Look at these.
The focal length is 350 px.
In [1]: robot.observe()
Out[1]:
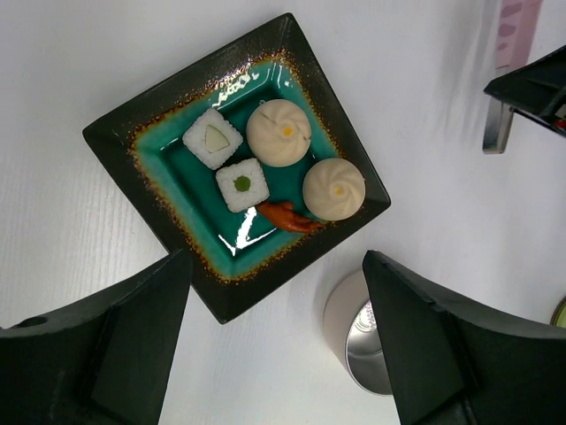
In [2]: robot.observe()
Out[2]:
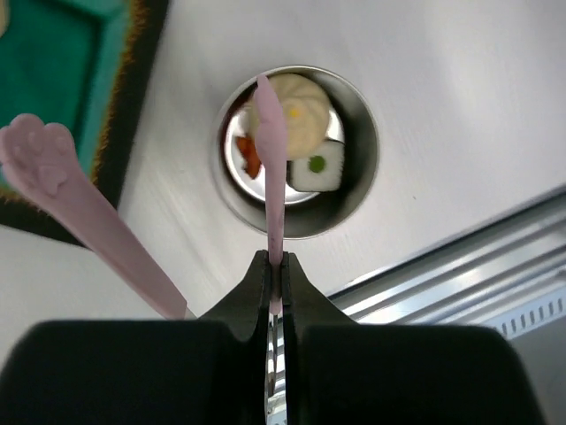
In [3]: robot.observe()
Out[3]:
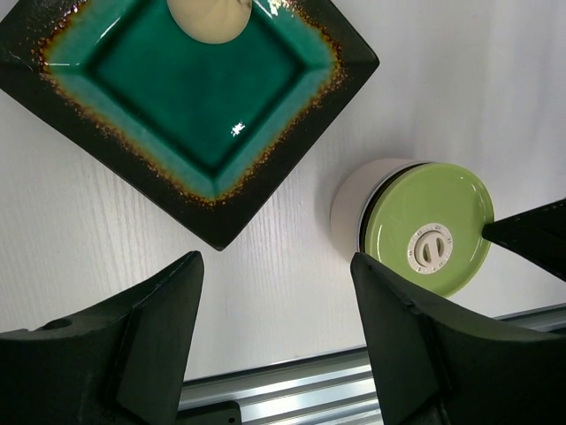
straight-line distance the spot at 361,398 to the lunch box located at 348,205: 23.9 centimetres
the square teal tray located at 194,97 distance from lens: 26.6 centimetres
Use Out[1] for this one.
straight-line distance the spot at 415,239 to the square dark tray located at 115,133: 32.4 centimetres
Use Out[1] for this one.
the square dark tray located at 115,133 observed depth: 27.8 centimetres
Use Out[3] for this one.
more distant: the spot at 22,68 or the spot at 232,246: the spot at 232,246
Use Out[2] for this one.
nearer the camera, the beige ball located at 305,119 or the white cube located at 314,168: the beige ball
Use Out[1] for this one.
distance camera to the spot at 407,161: 37.7 centimetres
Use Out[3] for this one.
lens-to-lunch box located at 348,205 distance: 29.8 centimetres
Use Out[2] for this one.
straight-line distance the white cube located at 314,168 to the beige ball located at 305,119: 4.9 centimetres
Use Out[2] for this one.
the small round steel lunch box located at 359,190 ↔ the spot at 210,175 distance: 12.2 centimetres
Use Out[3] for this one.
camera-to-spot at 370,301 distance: 12.3 centimetres
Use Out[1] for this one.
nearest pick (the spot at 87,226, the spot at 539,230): the spot at 87,226
